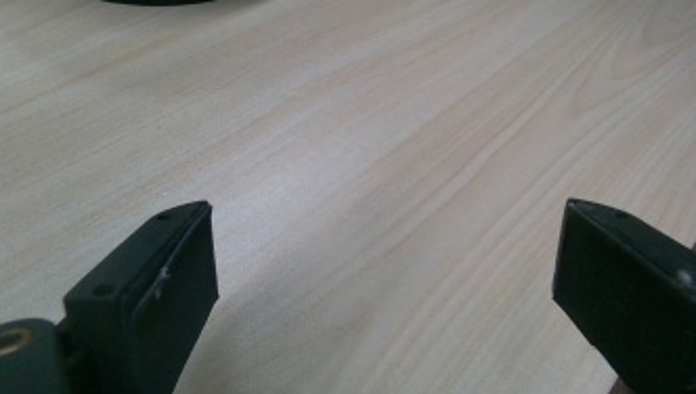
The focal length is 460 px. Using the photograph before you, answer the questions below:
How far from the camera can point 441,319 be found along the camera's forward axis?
14.6 cm

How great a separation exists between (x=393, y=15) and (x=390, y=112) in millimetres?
55

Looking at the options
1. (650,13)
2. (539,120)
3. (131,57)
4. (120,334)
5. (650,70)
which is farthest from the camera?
(650,13)

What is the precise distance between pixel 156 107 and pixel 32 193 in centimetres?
4.6

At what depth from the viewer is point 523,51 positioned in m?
0.22

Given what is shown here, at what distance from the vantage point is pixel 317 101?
0.17 meters

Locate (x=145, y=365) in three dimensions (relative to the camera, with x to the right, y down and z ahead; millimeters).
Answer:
(-31, 25, 68)

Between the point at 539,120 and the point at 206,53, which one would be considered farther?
the point at 539,120

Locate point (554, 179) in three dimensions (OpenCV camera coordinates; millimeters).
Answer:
(83, -7, 185)

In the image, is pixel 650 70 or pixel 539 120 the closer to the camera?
pixel 539 120

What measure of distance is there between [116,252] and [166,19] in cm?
12.5

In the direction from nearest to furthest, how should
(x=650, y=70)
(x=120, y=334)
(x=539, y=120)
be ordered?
(x=120, y=334)
(x=539, y=120)
(x=650, y=70)

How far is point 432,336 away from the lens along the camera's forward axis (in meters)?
0.14

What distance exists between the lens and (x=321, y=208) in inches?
6.00

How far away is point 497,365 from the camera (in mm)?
143

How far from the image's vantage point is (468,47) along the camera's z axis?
0.681 ft

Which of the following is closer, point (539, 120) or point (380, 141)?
point (380, 141)

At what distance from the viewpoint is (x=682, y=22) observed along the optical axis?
26.6 centimetres

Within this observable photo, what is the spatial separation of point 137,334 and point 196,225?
26 mm

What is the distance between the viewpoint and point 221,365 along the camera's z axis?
123mm

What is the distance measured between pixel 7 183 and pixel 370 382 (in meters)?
0.12

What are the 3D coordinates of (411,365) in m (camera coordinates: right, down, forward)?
(0.019, 0.051, 0.137)

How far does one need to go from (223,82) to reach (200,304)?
0.10 m
